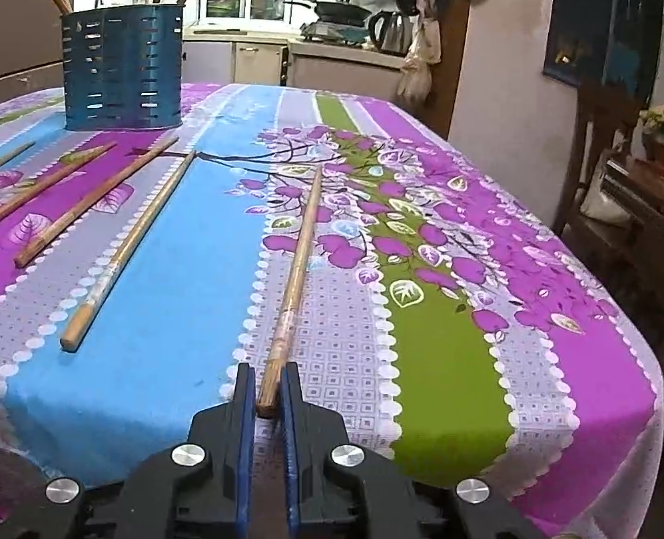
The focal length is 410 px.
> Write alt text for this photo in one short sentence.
A black two-fingered gripper reaches toward a wooden stick on a colorful floral striped tablecloth.
> Could you tell me how far apart the blue slotted utensil holder at [123, 72] and the striped floral cloth at [166, 348] really are in mm? A rough figure will do. Reply in plain English.
Roughly 355 millimeters in a straight line.
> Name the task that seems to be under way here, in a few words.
Picking up wooden sticks
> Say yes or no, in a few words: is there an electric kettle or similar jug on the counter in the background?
Yes, there is.
> What's the z-distance of the blue slotted utensil holder at [123, 72] from the camera in mm? A rough figure will do. Reply in plain English.
Depth: 353 millimeters.
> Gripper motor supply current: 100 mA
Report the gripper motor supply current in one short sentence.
The gripper motor supply current is 100 mA.
